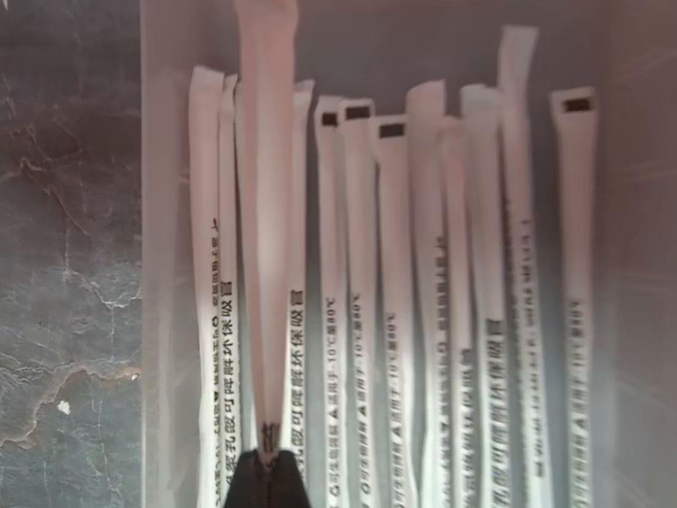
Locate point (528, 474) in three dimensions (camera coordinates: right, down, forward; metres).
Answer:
(0.070, 0.079, 0.178)

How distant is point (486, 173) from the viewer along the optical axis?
6.85 inches

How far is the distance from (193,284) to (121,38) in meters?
0.113

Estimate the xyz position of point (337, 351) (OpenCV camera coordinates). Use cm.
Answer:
(-0.2, 3.6, 17.2)

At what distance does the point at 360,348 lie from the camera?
0.173m

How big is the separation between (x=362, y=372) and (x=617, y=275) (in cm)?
10.5

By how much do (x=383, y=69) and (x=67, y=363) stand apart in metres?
0.191

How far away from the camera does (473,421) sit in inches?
6.95

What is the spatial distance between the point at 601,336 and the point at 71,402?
9.12 inches

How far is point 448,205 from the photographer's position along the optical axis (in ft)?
0.568

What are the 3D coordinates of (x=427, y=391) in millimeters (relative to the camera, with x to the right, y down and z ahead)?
(33, 50, 175)

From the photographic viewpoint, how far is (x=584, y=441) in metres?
0.181

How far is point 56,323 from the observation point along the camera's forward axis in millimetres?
182

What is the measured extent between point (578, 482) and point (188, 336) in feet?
0.531

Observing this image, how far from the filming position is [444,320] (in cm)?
17.3

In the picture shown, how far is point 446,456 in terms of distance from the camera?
0.176 meters

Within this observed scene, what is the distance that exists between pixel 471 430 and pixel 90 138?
203 millimetres

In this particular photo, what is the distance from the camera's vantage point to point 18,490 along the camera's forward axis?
184 mm
